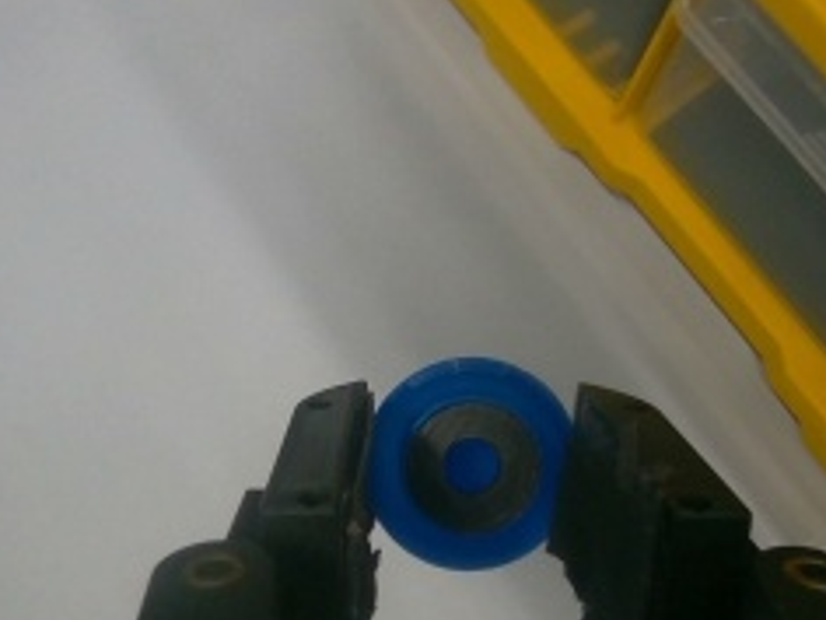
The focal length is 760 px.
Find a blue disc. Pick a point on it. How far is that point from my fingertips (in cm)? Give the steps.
Where the fingertips would meet: pixel (454, 453), depth ≈ 11.2 cm
Blue disc: pixel (470, 418), depth ≈ 10.1 cm
Ahead = object depth - fingertip depth = 10.1 - 11.2 = -1.1 cm
Right of the fingertips ≈ 0.1 cm
Down from the fingertips ≈ -0.5 cm
Straight-line distance = √(ahead² + right² + down²) = √((-1.1)² + 0.1² + (-0.5)²) = 1.2 cm
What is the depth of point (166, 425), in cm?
28.0
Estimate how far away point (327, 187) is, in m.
0.296
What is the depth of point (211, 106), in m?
0.303
